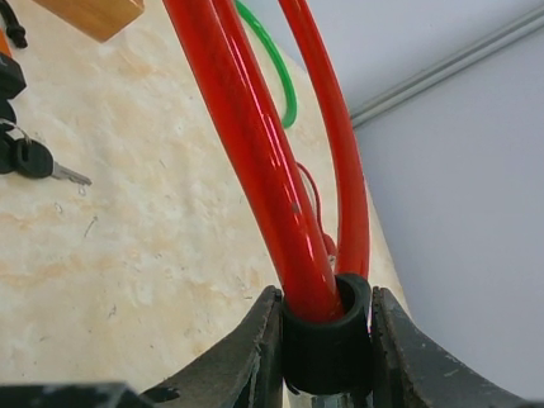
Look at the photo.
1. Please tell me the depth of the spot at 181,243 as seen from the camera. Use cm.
38.4 cm
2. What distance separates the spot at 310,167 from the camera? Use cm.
68.5 cm
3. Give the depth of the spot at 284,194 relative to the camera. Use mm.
103 mm
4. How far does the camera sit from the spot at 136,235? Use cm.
34.8 cm
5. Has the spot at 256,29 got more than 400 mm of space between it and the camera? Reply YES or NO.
YES
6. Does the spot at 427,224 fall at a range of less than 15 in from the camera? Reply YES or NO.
NO
